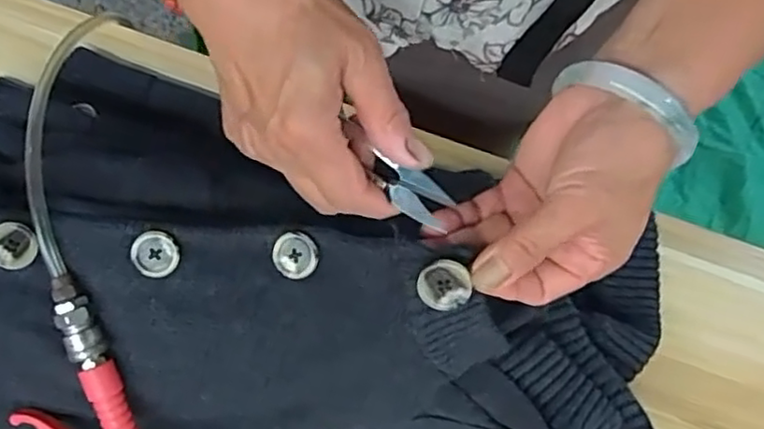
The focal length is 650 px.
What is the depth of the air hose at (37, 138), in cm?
43.7
